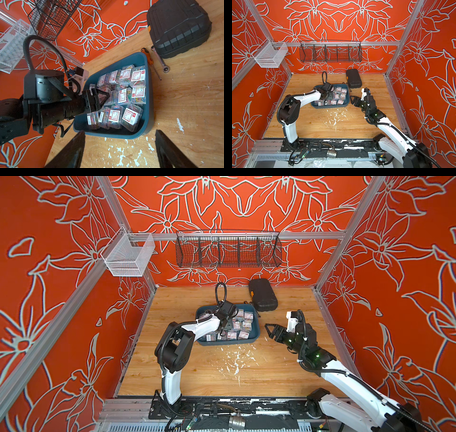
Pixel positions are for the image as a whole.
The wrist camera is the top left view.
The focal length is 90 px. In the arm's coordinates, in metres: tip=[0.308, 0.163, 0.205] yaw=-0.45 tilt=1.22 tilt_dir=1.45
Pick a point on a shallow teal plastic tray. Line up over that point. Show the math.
Shallow teal plastic tray: pixel (150, 101)
Spot straight below the gripper: (176, 147)
Offset right in the picture ≈ -0.015 m
Offset up in the picture ≈ 0.085 m
Picture right, in the arm's axes = (cos(yaw), sin(yaw)) = (cos(-0.45), sin(-0.45)) = (0.900, -0.435)
Picture up, in the arm's axes = (-sin(yaw), cos(yaw)) = (0.435, 0.900)
Move = offset right * picture right + offset up * picture up = -0.015 * (0.900, -0.435) + 0.085 * (0.435, 0.900) = (0.023, 0.083) m
New position = tip + move = (0.308, 0.163) + (0.023, 0.083) = (0.331, 0.246) m
Length of the move = sqrt(0.023^2 + 0.083^2) = 0.086 m
Lined up before moving (within 0.02 m)? 0.086 >= 0.02, so no
